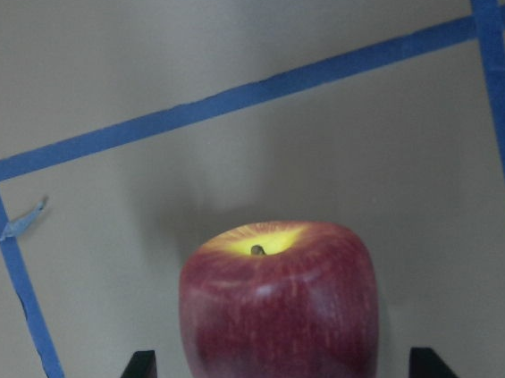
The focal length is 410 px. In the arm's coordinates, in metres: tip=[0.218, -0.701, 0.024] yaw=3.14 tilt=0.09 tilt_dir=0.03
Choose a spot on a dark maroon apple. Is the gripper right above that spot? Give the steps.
Dark maroon apple: pixel (278, 302)
Spot straight below the gripper: (280, 358)
Offset right in the picture ≈ 0.000 m
Offset up in the picture ≈ 0.025 m
Picture right, in the arm's axes = (cos(yaw), sin(yaw)) = (cos(3.14), sin(3.14)) = (-1.000, 0.002)
Picture up, in the arm's axes = (-sin(yaw), cos(yaw)) = (-0.002, -1.000)
Move = offset right × picture right + offset up × picture up = 0.000 × (-1.000, 0.002) + 0.025 × (-0.002, -1.000) = (0.000, -0.025) m
Goal = tip + move = (0.218, -0.701) + (0.000, -0.025) = (0.218, -0.726) m
Distance to move = √(0.000² + (-0.025)²) = 0.025 m
Lined up (within 0.02 m)? 0.025 ≥ 0.02, so no
